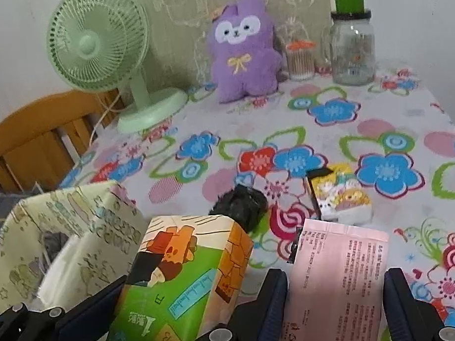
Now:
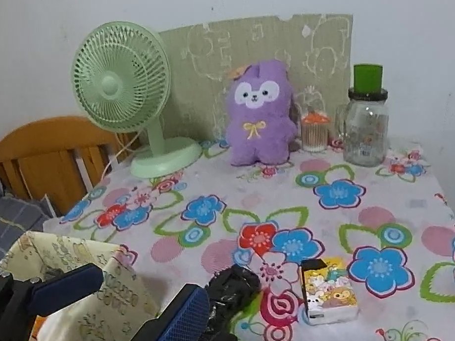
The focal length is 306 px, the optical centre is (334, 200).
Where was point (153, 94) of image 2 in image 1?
[133, 45]
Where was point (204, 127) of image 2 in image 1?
[187, 76]
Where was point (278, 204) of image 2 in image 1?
[274, 128]
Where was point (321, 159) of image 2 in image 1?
[310, 84]
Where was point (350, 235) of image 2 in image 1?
[352, 146]
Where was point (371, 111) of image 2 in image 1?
[356, 29]
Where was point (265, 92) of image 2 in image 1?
[246, 26]
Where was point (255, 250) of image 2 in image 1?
[256, 172]
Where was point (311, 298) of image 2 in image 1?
[322, 203]
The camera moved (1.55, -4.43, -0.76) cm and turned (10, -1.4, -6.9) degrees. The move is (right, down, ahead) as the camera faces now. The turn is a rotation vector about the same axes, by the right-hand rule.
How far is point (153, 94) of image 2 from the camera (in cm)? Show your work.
Match in image 1: (133, 45)
Lens distortion: too large to triangulate
Depth by eye ≈ 44.1 cm
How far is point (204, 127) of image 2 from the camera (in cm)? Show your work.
Match in image 1: (187, 76)
Lens distortion: too large to triangulate
Depth by eye ≈ 68.3 cm
